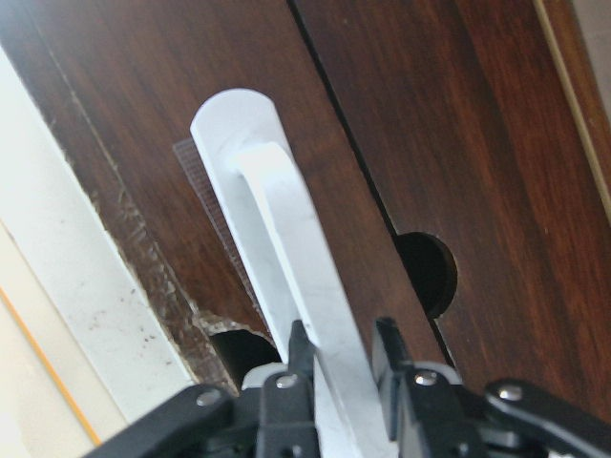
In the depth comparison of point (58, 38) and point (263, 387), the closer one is point (263, 387).
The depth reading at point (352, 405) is 14 centimeters.
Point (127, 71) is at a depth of 15 centimeters.
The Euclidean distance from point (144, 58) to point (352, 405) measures 13 centimeters.
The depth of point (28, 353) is 16 centimeters.
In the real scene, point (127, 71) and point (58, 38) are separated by 2 centimeters, point to point.
